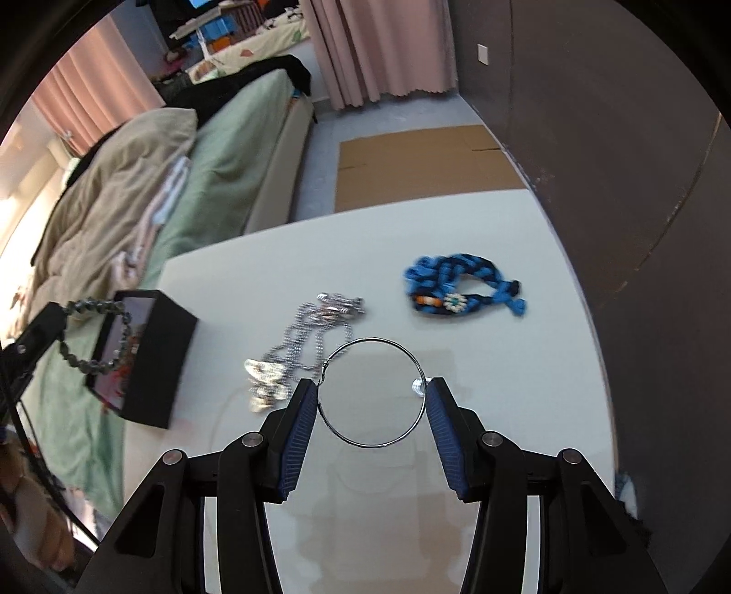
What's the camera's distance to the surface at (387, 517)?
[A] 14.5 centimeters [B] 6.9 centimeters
[A]
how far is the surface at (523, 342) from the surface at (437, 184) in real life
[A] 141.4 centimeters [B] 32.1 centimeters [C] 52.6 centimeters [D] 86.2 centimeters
[D]
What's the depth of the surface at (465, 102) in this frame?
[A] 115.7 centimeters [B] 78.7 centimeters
[A]
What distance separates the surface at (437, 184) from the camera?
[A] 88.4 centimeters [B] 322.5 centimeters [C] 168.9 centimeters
[A]
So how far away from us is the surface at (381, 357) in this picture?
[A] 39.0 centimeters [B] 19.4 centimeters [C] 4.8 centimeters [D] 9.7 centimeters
[B]
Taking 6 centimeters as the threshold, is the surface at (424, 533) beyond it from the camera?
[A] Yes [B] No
[A]
